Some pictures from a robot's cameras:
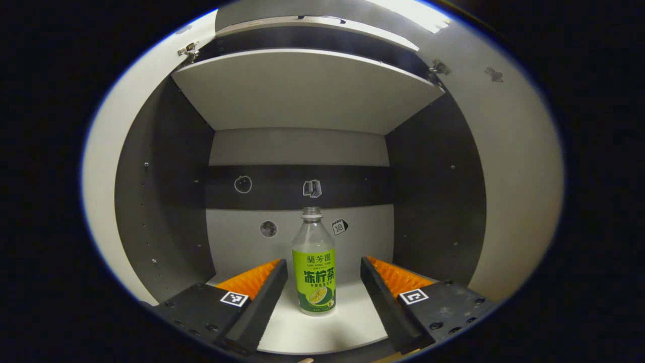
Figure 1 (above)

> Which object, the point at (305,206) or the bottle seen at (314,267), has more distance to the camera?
the point at (305,206)
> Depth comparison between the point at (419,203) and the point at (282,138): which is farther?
the point at (282,138)
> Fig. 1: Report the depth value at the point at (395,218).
41.5 centimeters
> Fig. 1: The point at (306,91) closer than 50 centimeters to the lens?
yes
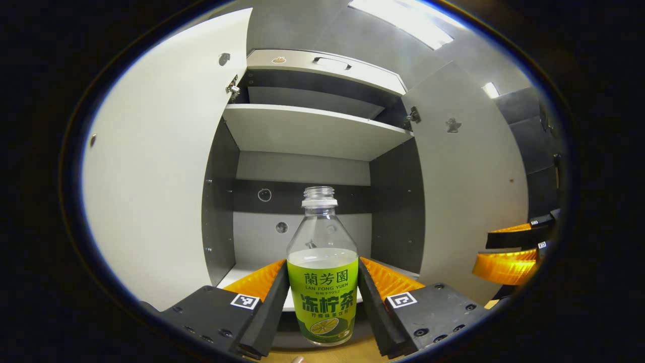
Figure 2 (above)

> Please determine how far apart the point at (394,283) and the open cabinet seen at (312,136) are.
42.1 centimeters
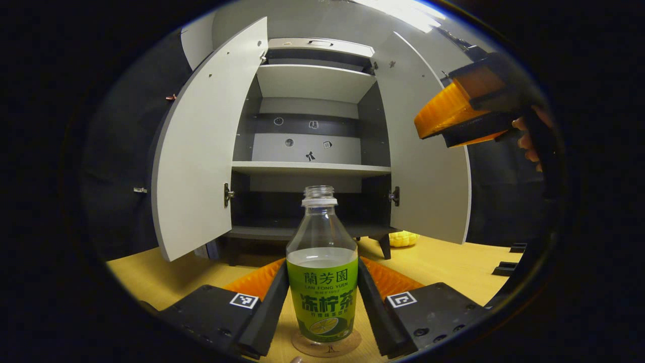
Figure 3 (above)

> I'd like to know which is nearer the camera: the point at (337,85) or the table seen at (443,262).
the table seen at (443,262)
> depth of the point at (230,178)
39.3 centimeters
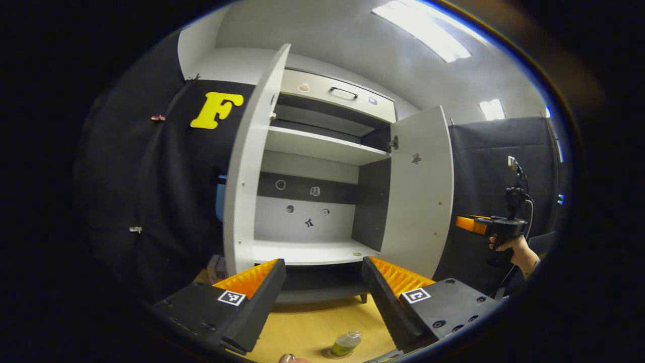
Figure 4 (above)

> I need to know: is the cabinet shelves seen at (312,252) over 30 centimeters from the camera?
yes
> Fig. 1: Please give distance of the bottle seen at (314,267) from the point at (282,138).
33.7 centimeters
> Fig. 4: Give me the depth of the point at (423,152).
44.3 centimeters
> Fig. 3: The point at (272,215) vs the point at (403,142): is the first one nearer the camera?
no
